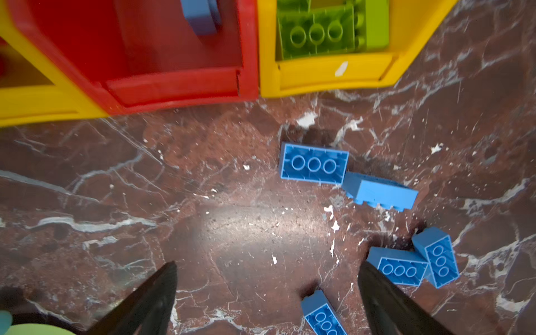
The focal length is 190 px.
With respect to the picture, does the red container at <174, 87> head down or up to reach the blue lego at <199, 17>?
Answer: Up
If we moved the red container at <174, 87> instead of the camera, which way sideways would it need to go to be horizontally centred in the photo?
Answer: Right
Answer right or left: which side of the gripper is the blue lego at <199, 17> on in the image?
Answer: Left
